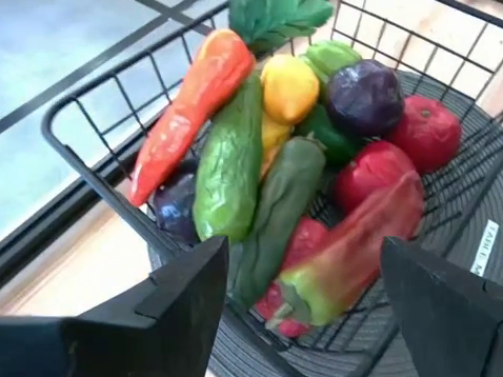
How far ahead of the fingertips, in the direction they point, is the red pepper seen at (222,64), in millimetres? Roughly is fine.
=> About 151 millimeters along the axis.
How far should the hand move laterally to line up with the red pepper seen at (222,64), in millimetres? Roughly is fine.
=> 50 millimeters to the left, more or less.
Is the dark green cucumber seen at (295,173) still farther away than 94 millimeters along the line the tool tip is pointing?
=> Yes.
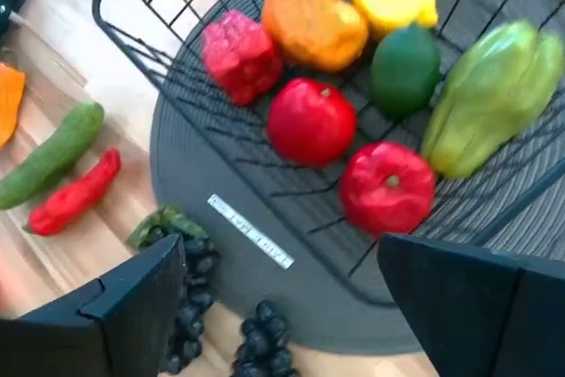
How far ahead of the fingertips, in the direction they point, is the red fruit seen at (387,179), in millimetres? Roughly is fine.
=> About 117 millimeters along the axis.
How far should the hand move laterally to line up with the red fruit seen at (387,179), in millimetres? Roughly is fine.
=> 79 millimeters to the right, more or less.
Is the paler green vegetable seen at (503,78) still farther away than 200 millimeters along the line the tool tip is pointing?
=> No.
